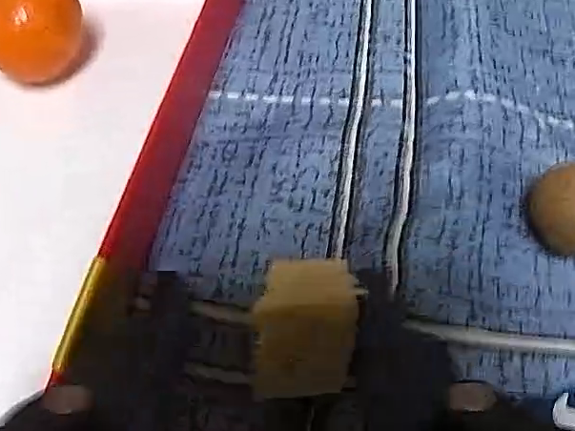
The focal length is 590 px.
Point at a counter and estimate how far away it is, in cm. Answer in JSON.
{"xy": [486, 5], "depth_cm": 16.7}
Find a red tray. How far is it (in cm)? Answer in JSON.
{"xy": [191, 119], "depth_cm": 14.3}
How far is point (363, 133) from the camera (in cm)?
14.1
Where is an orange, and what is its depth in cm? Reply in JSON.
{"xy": [30, 29], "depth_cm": 14.1}
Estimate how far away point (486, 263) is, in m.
0.117
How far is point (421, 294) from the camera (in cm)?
11.4
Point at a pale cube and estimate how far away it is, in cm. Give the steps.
Location: (302, 340)
Endpoints: (252, 330), (358, 328)
Size in the image = sqrt((358 - 252)^2 + (330 - 328)^2) = 106 px
Real size ≈ 1.8 cm
Distance = focal length * real size / size in the image = 590 * 1.8 / 106 = 10.0 cm
